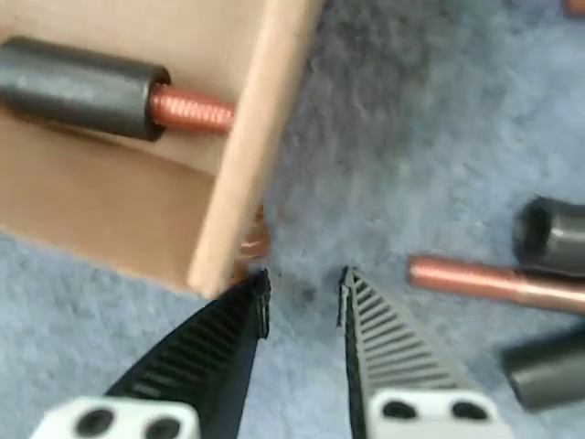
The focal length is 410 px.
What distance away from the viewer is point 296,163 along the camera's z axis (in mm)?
113

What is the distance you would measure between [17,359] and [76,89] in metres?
0.110

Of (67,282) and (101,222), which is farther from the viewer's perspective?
(67,282)

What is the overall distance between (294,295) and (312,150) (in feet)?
0.151

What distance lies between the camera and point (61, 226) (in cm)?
7.3

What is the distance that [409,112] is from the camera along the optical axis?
0.347 feet

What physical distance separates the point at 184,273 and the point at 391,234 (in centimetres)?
6.7

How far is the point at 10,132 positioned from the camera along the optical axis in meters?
0.099

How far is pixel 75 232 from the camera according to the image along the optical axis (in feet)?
0.239

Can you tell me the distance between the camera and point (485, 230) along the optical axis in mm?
116

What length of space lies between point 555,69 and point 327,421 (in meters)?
0.127

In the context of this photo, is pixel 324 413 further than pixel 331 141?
Yes

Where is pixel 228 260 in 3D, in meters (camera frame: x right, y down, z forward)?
(-0.010, 0.007, 0.067)

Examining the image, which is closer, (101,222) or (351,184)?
(101,222)

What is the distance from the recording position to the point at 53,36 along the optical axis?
0.341ft

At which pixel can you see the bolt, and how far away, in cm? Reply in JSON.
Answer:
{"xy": [193, 110], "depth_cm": 9.7}

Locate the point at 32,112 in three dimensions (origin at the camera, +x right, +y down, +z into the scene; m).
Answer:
(-0.061, -0.025, 0.098)

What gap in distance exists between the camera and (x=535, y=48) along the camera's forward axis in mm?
98
